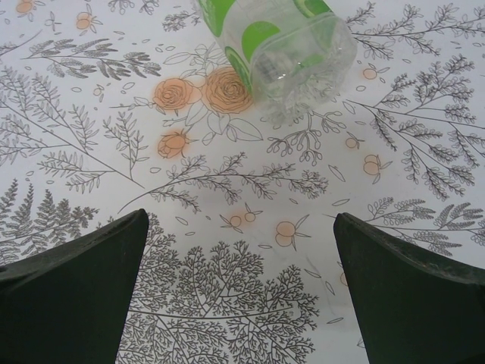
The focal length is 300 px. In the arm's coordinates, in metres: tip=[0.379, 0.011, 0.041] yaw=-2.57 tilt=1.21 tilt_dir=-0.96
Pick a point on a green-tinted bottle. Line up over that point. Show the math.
Green-tinted bottle: at (280, 46)
Going straight down, the gripper lands at: (245, 230)
Offset right in the image ≈ 0.021 m
Offset up in the image ≈ 0.081 m
Image right, in the arm's axes = (cos(yaw), sin(yaw)) = (cos(-2.57), sin(-2.57)) = (-0.841, -0.541)
Image up, in the arm's axes = (-sin(yaw), cos(yaw)) = (0.541, -0.841)
Move = offset right × image right + offset up × image up = 0.021 × (-0.841, -0.541) + 0.081 × (0.541, -0.841) = (0.026, -0.079) m
Target = tip + move = (0.379, 0.011) + (0.026, -0.079) = (0.405, -0.068) m
Length of the move = √(0.026² + (-0.079)²) = 0.083 m
Lined up already (within 0.02 m)? 0.083 ≥ 0.02, so no
